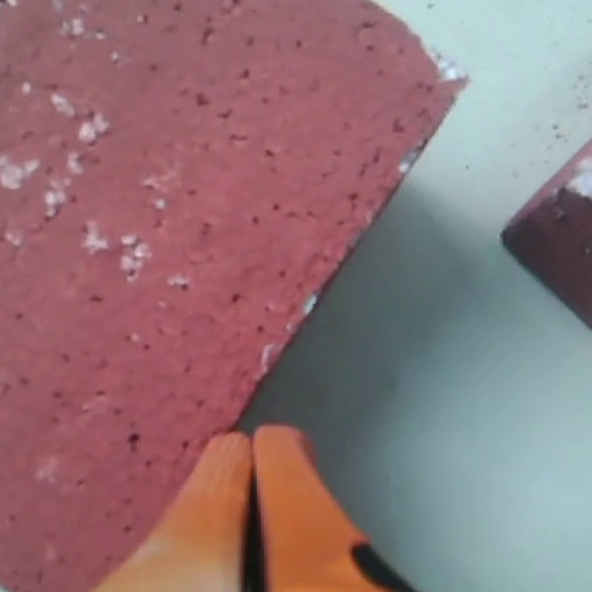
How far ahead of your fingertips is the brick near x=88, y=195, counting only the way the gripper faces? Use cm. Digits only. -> 1.9
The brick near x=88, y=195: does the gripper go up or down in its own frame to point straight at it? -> up
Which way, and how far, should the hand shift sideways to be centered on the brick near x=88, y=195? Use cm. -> 2.9 to the left
